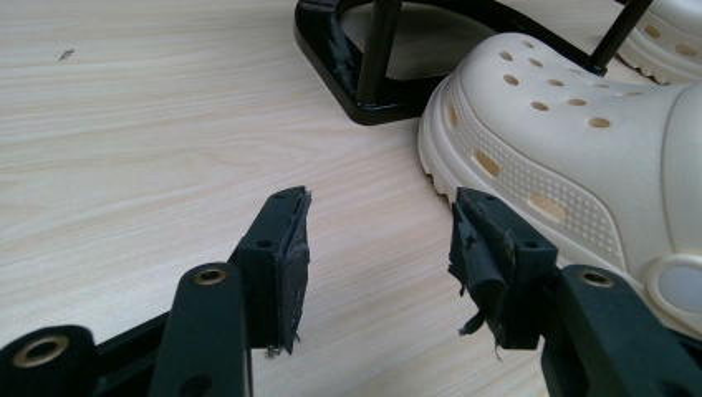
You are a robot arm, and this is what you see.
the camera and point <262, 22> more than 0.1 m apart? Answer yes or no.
Yes
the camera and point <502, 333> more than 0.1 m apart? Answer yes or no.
No
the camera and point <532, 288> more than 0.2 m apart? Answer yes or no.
No
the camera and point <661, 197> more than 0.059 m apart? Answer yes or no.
Yes
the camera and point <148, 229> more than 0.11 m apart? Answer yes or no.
Yes
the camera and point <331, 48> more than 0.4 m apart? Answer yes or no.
No
